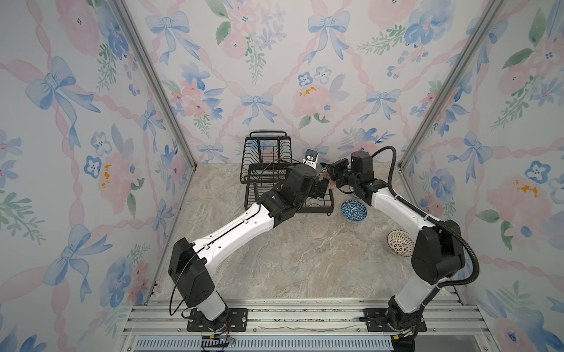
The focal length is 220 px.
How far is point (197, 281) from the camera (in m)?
0.41
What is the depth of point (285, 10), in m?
0.73
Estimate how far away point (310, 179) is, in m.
0.54
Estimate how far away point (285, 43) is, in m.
0.81
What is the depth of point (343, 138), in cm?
113.9
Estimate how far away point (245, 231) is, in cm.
48.1
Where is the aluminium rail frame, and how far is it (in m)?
(274, 325), 0.753 m
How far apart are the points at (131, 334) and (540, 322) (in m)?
1.22
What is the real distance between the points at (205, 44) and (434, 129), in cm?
103.5
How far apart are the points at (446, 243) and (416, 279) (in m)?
0.12
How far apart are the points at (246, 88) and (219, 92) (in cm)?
11.8
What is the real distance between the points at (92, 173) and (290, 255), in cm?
70.2
